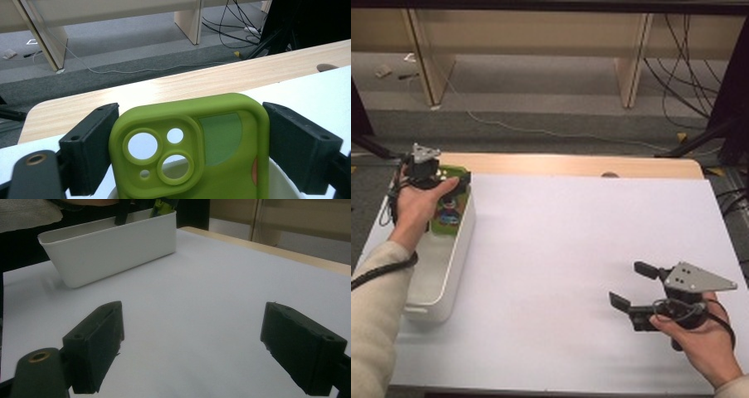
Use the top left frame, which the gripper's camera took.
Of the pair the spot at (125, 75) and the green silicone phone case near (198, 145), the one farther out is the spot at (125, 75).
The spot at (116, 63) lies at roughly 153.2 cm from the camera.
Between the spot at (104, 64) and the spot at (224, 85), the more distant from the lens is the spot at (104, 64).
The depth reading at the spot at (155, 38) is 182.0 cm.
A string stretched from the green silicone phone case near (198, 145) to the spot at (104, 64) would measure 159.7 cm.
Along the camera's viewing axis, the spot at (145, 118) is 7.7 cm out.
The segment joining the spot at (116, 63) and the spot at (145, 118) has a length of 156.8 cm.
